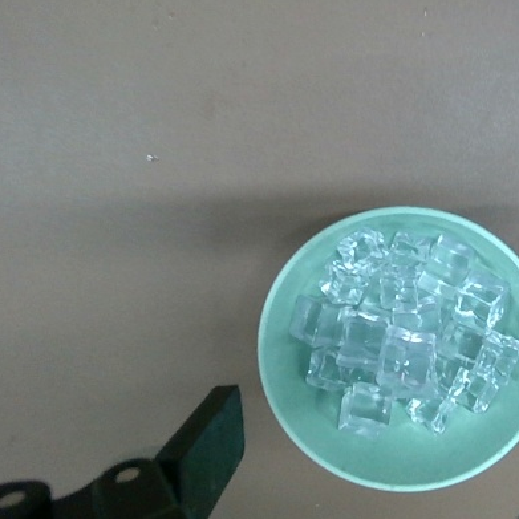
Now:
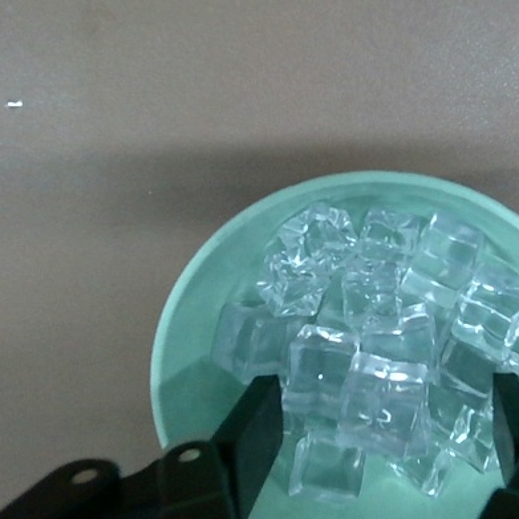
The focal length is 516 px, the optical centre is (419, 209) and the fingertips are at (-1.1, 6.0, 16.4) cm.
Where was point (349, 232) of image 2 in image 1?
[384, 247]
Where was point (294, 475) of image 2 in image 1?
[342, 416]
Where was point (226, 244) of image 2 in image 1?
[306, 254]
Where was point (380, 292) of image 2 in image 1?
[404, 287]
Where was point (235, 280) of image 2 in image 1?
[306, 280]
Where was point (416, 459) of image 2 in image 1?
[426, 405]
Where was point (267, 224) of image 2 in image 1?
[329, 242]
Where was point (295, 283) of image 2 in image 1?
[347, 281]
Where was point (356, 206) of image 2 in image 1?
[388, 229]
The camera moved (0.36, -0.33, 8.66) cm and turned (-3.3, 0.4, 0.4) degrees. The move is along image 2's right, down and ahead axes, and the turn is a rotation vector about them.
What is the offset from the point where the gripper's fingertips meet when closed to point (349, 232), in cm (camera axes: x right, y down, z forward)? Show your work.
Same point in image 1: (384, 247)
Lens distortion: small
Without the rotation = (384, 247) rotated by (3.3, -0.4, -0.4) degrees = (381, 217)
Disparity in x = 381 − 349 = 32 px
Pixels from centre = 381 − 419 = -38 px
Depth = (focal length × move right − pixels from centre × move ahead) / disparity = (516 × 0.36 − (-38) × 8.66) / 32 = (185.76 − (-329.08)) / 32 = 514.84 / 32 = 16.1 cm
Right of the camera = (x − centre x) × depth / focal length = (349 − 419) × 16.1 / 516 = -2.2 cm
Down from the camera = (y − centre y) × depth / focal length = (232 − 209) × 16.1 / 516 = 0.7 cm
From the fingertips = (right, down, depth) − fingertips = (-2.2, 0.7, 16.1) − (-1.1, 6.0, 16.4) = (-1.1, -5.3, -0.3) cm
Between the fingers? no
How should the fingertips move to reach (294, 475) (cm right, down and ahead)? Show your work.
Same point in image 1: (342, 416)
Lens distortion: small
Without the rotation = (342, 416) rotated by (3.3, -0.4, -0.4) degrees = (341, 383)
Disparity in y = 383 − 475 = -92 px
Pixels from centre = 383 − 209 = 174 px
Depth = (focal length × move down − pixels from centre × move ahead) / disparity = (516 × (-0.33) − 174 × 8.66) / (-92) = (-170.28 − 1506.84) / (-92) = -1677.12 / (-92) = 18.2 cm
Right of the camera ≈ -4.5 cm
Down from the camera ≈ 9.5 cm
From the fingertips = (right, down, depth) − fingertips = (-4.5, 9.5, 18.2) − (-1.1, 6.0, 16.4) = (-3.4, 3.5, 1.8) cm
Between the fingers? no
